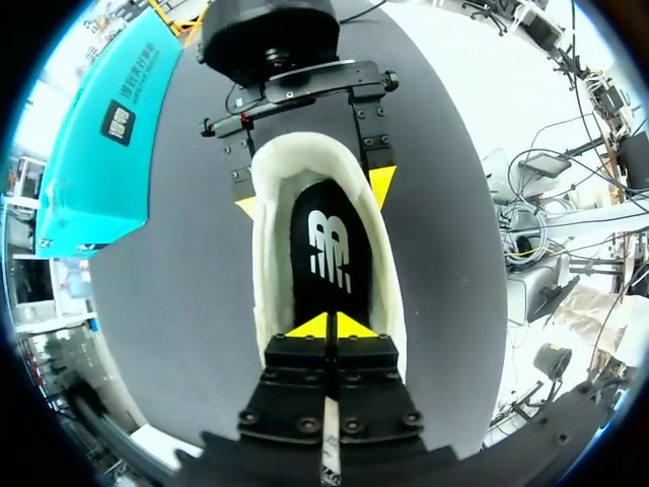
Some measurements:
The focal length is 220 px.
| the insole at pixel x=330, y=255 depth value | 14.9 centimetres |
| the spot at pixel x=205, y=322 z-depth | 19.5 centimetres |
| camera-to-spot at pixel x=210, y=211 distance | 19.9 centimetres |
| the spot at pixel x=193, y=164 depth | 20.4 centimetres |
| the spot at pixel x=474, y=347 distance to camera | 17.5 centimetres |
